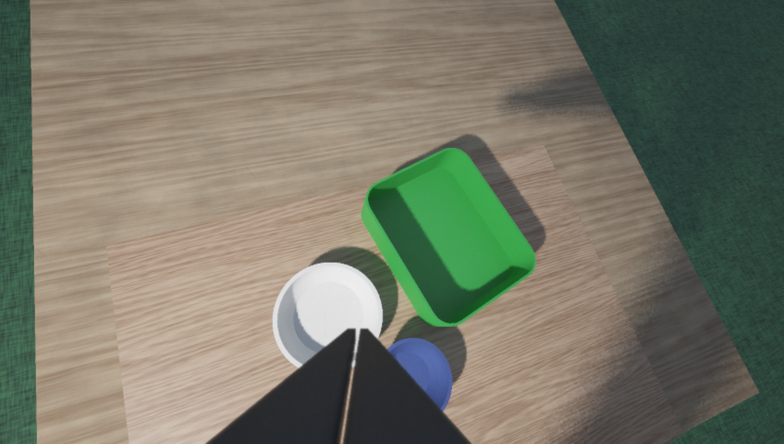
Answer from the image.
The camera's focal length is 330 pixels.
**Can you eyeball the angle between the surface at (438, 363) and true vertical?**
19°

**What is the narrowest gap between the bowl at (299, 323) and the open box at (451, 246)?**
32 mm

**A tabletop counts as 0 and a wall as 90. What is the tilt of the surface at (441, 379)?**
70°

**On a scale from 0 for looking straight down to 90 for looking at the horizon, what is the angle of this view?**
21°

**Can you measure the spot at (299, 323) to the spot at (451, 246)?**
195 mm

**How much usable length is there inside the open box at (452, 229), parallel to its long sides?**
166 mm

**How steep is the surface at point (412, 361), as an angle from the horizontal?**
0°

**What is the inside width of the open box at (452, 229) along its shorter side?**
135 mm

